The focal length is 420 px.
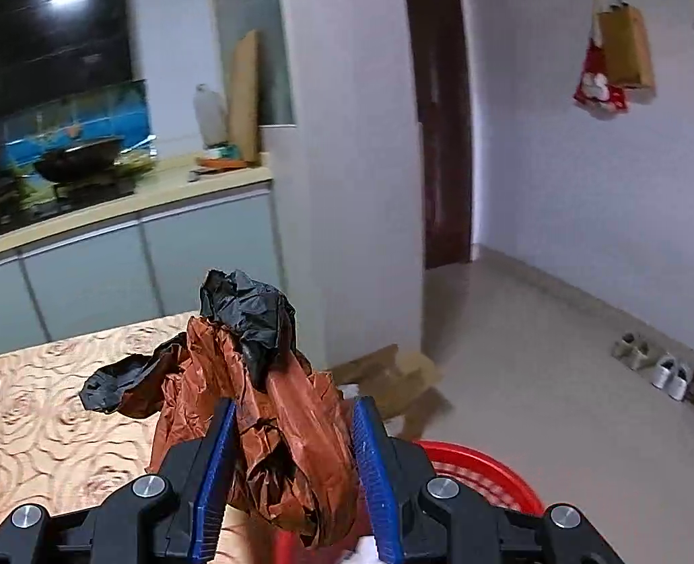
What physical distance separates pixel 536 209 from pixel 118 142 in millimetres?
1918

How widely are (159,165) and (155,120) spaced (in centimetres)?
18.4

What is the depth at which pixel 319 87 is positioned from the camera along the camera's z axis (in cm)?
85.2

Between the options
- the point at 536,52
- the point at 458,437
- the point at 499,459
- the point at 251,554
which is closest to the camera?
the point at 251,554

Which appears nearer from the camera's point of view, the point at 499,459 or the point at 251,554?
the point at 251,554

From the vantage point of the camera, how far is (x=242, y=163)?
115.0 centimetres

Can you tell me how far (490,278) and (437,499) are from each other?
2.25m

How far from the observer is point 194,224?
3.551 ft

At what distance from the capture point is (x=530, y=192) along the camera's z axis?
6.574 ft

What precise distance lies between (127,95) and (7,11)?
63.7 centimetres

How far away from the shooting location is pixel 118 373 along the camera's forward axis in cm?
12.8

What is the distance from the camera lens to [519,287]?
207.1cm

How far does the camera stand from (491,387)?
1.39 meters

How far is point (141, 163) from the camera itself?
1.39 metres

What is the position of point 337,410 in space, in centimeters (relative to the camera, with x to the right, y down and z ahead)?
(-0.2, 3.7, 11.5)

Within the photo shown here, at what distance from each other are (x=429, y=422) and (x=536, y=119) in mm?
1532

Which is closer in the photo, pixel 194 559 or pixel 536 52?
pixel 194 559

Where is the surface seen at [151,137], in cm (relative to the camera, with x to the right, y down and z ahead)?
(-73.8, -57.5, 141.1)

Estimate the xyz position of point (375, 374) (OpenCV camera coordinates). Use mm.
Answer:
(83, 262, 1161)

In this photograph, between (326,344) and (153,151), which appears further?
(153,151)

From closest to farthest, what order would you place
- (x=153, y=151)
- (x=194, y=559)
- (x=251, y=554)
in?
(x=194, y=559) < (x=251, y=554) < (x=153, y=151)

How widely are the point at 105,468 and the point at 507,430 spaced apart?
1.19m

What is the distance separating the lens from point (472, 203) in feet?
7.70
